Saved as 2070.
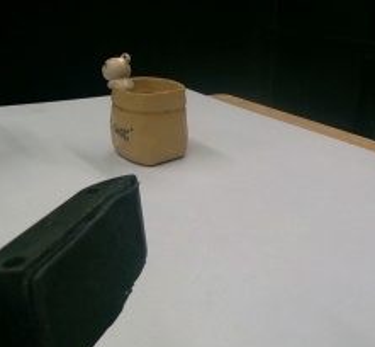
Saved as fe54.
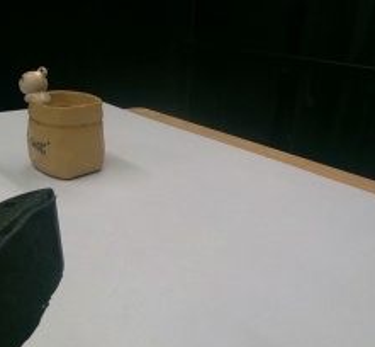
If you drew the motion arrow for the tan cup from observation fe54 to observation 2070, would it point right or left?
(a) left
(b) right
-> b
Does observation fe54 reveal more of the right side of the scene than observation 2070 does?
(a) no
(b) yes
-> b
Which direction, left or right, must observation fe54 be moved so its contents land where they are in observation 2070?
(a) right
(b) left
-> a
